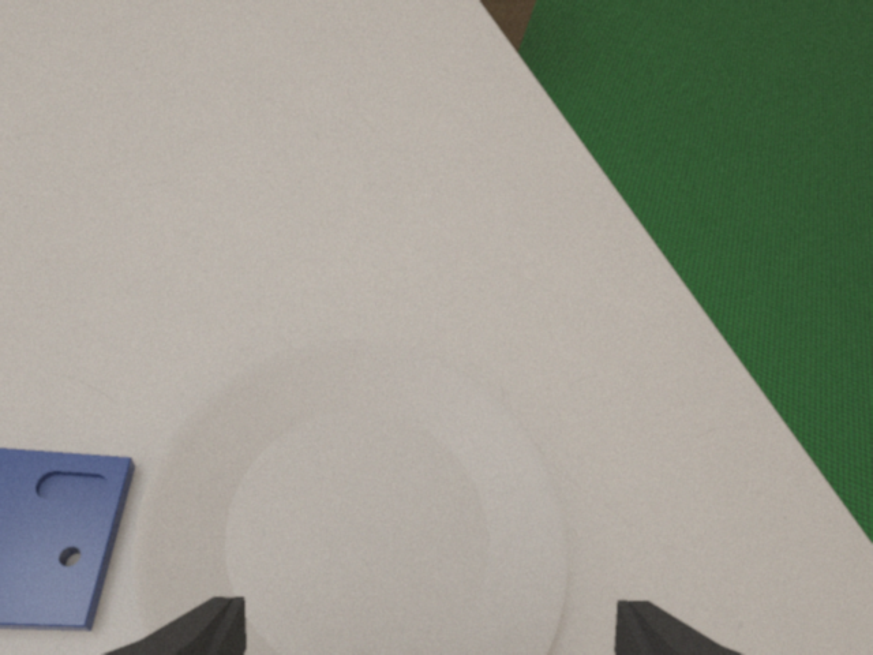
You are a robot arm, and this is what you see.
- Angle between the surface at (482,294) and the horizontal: 0 deg
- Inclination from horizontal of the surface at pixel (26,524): 0 deg
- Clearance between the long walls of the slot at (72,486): 0.01 meters
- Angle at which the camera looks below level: 54 deg
